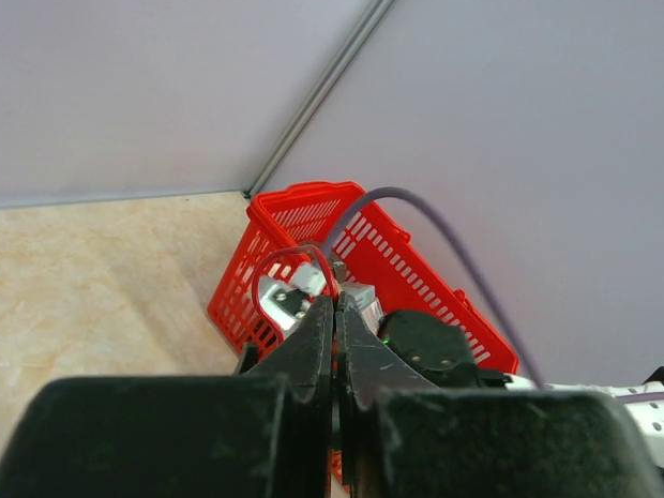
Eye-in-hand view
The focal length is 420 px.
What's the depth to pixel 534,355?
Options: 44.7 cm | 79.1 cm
79.1 cm
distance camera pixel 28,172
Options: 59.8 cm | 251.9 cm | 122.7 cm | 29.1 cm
59.8 cm
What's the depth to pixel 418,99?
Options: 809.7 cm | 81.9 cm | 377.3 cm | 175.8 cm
81.9 cm
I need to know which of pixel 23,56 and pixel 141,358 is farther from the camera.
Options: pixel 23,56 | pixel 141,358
pixel 141,358
